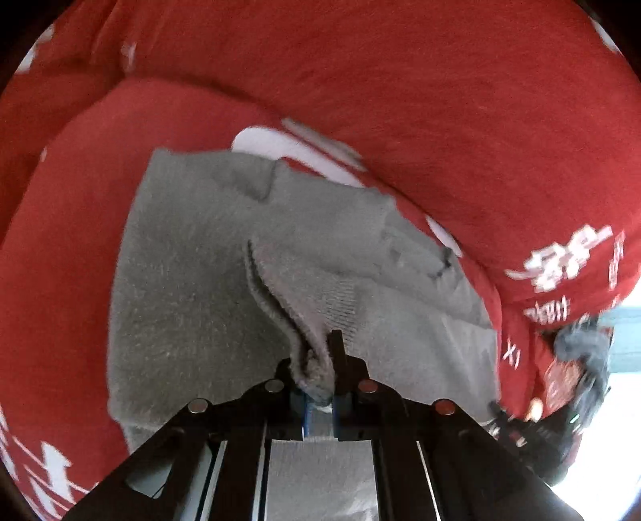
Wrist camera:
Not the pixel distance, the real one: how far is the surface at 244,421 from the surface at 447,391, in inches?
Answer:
9.8in
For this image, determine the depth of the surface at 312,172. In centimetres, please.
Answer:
19.9cm
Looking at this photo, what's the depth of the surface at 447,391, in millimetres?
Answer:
227mm
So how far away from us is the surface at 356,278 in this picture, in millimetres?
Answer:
180mm
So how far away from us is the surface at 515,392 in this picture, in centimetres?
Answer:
45.7cm
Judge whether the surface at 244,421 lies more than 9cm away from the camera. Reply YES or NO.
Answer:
NO
